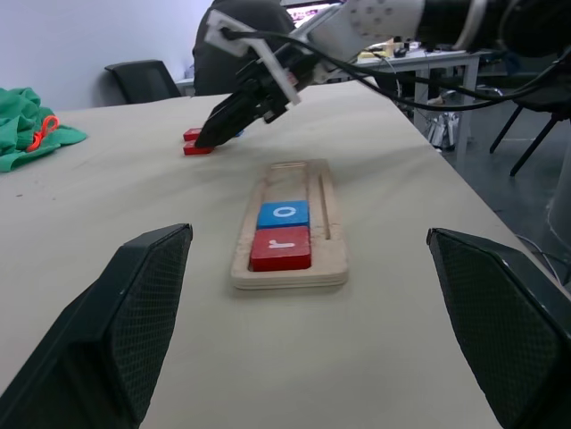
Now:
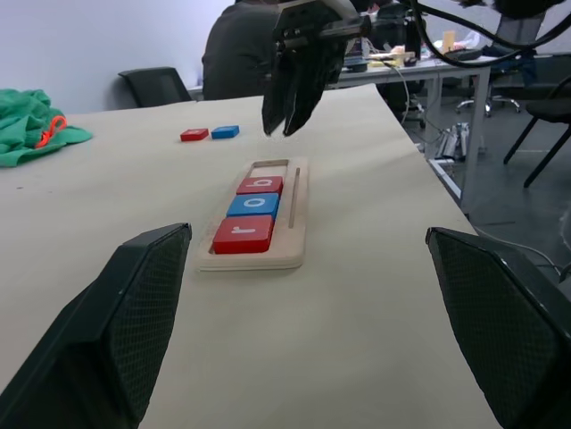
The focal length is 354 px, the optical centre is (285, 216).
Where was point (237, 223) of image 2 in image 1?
[272, 236]
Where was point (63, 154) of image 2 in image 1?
[58, 156]
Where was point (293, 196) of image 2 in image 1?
[323, 202]
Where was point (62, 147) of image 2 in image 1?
[57, 148]
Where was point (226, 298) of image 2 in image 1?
[275, 320]
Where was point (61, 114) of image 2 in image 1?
[52, 114]
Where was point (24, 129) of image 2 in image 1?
[16, 130]
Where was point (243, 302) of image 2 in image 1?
[295, 325]
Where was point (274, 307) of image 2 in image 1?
[329, 329]
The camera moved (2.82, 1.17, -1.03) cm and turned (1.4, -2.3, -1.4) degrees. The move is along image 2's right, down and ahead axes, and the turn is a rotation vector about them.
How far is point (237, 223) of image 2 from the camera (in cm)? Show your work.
In image 1: (272, 236)
Lens distortion: small
With the camera's turn undone = (272, 236) rotated by (-1.4, 2.3, 1.4) degrees = (286, 245)
Parallax in x = 286 - 237 = 49 px
Pixels from centre = 286 - 285 = 1 px
Depth = (focal length * move right - pixels from centre * move ahead) / parallax = (354 * 2.82 - 1 * (-1.03)) / 49 = (998.28 - (-1.03)) / 49 = 999.31 / 49 = 20.4 cm
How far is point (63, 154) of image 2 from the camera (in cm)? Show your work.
In image 1: (58, 156)
Lens distortion: small
With the camera's turn undone = (58, 156) rotated by (-1.4, 2.3, 1.4) degrees = (80, 161)
Parallax in x = 80 - 63 = 17 px
Pixels from centre = 80 - 285 = -205 px
Depth = (focal length * move right - pixels from centre * move ahead) / parallax = (354 * 2.82 - (-205) * (-1.03)) / 17 = (998.28 - 211.15) / 17 = 787.13 / 17 = 46.3 cm
